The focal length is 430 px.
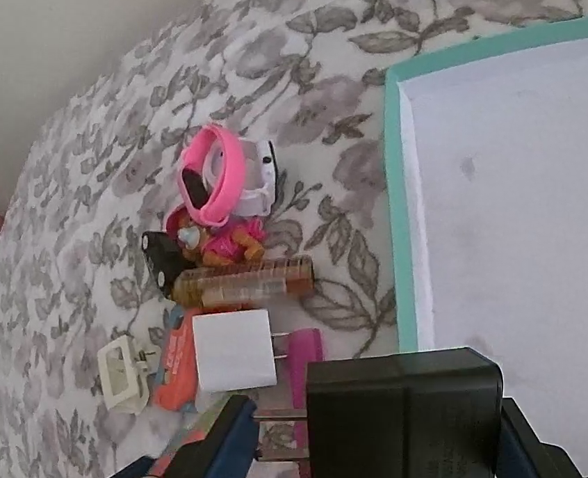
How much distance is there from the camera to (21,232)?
2.131 feet

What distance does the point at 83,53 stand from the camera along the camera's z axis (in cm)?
67.7

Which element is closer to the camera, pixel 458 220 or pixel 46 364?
pixel 458 220

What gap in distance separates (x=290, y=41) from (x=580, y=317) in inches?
12.31

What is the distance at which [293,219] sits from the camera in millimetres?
274

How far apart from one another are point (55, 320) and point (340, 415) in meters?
0.452

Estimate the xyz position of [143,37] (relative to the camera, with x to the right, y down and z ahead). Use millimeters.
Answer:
(-262, -339, 634)

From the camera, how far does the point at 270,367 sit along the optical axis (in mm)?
217

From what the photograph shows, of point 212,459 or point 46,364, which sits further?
point 46,364

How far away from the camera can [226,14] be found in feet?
1.541

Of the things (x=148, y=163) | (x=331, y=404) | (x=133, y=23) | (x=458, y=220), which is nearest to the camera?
(x=331, y=404)

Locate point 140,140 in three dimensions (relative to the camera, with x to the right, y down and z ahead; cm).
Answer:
(-17.5, -11.3, 45.4)

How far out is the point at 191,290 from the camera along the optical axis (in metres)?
0.247

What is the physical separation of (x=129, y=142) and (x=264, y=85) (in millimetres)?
206

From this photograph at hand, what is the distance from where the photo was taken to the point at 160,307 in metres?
0.321

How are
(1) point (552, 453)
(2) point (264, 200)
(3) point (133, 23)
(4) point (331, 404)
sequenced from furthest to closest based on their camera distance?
(3) point (133, 23)
(2) point (264, 200)
(4) point (331, 404)
(1) point (552, 453)

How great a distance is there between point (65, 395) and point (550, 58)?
49.6 cm

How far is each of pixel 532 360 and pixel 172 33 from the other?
0.593 metres

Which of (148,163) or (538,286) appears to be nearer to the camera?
(538,286)

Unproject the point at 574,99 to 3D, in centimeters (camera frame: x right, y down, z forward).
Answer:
(14.8, -8.2, 18.9)

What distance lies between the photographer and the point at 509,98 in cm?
21.3

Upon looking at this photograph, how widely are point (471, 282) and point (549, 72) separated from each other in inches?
5.36

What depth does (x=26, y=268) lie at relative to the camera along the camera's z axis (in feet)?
1.865
